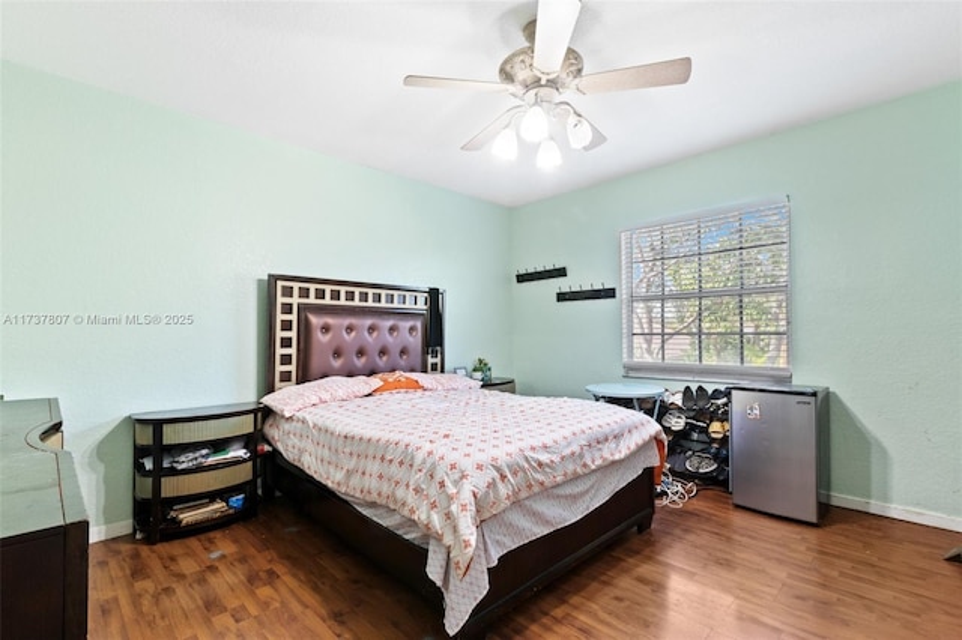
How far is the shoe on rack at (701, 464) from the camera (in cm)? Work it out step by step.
Opposite edges: (685, 460), (717, 467)
Real size: about 26.4 cm
Size in pixels = sqrt((717 - 685)^2 + (467 - 460)^2) = 33 px
Focal length: about 430 px
Depth = focal length * real size / size in pixels = 430 * 26.4 / 33 = 344.0 cm
